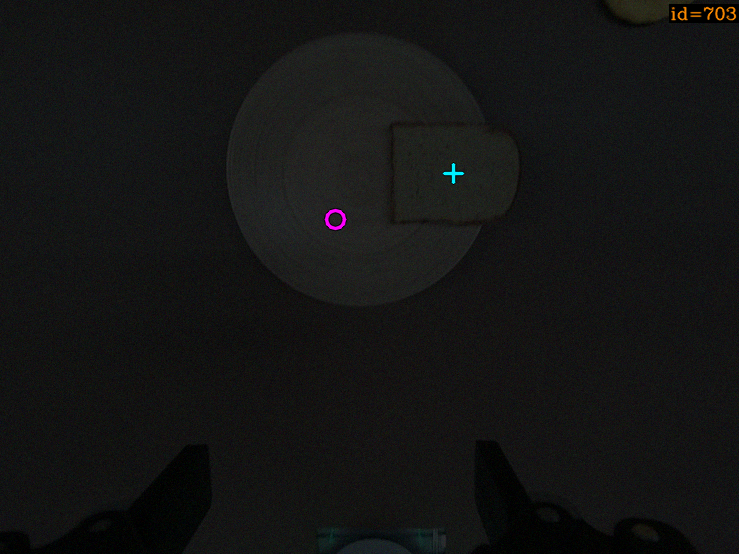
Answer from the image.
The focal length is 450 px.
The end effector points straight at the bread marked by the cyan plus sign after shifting 98 mm to the right and 152 mm up.
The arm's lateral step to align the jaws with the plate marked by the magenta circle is 36 mm to the left.
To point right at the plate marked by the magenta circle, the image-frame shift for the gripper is up.
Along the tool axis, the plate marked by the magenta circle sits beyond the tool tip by 391 mm.
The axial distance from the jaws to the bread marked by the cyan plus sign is 342 mm.
